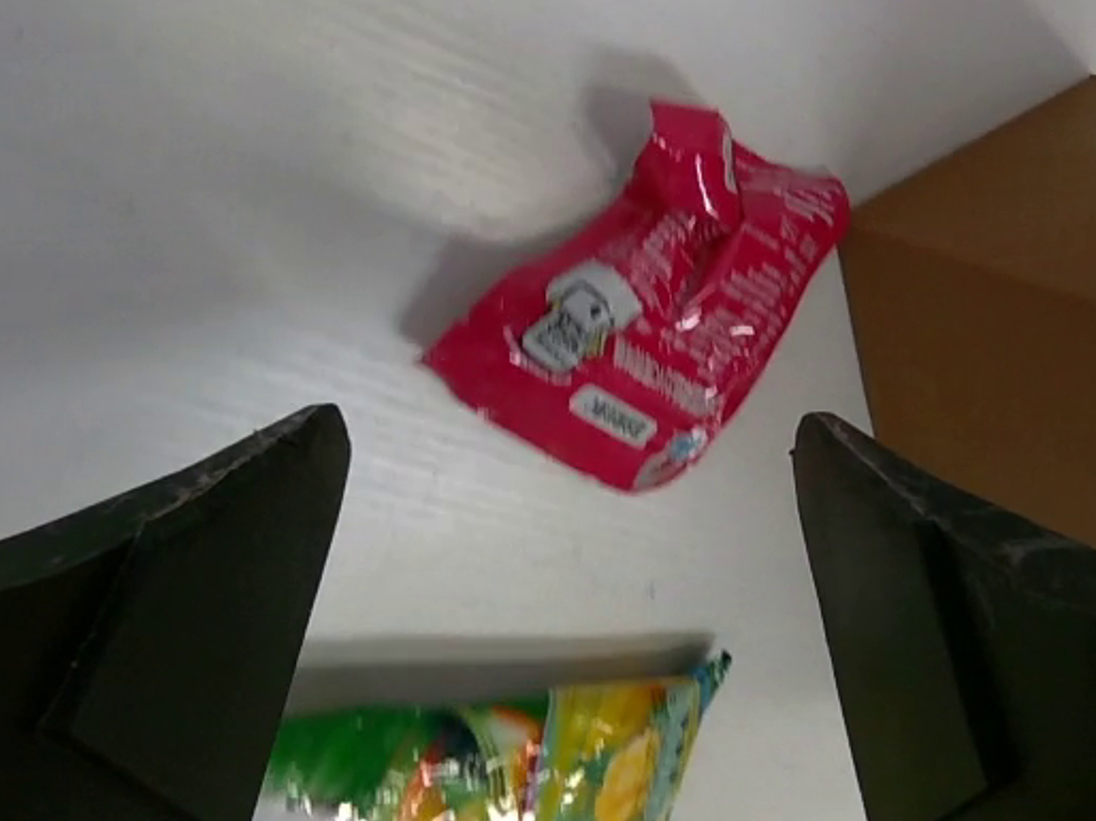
The true length of the red-pink snack packet at (619, 346), not its pixel size, is 3.7 inches.
Measured in 3D, the distance from the small green packet at (581, 762) to the red-pink snack packet at (619, 346) is 4.6 inches.
Of the small green packet at (581, 762) and the red-pink snack packet at (619, 346), the lower depth value goes to the red-pink snack packet.
